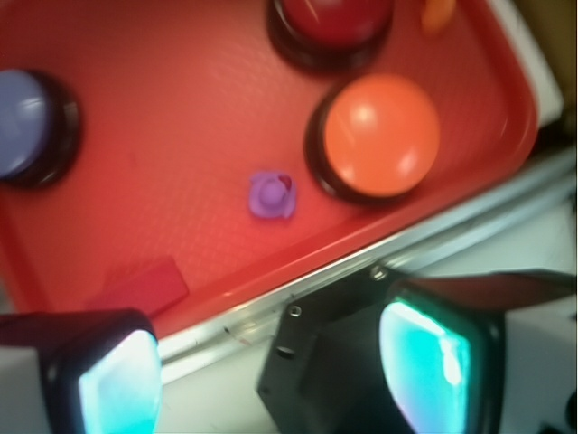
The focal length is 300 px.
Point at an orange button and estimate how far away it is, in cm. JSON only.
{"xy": [382, 124], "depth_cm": 17.6}
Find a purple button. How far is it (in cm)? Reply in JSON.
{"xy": [27, 115], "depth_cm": 18.0}
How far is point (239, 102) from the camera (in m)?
0.210
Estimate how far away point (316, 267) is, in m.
0.200
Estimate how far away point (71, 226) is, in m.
0.212
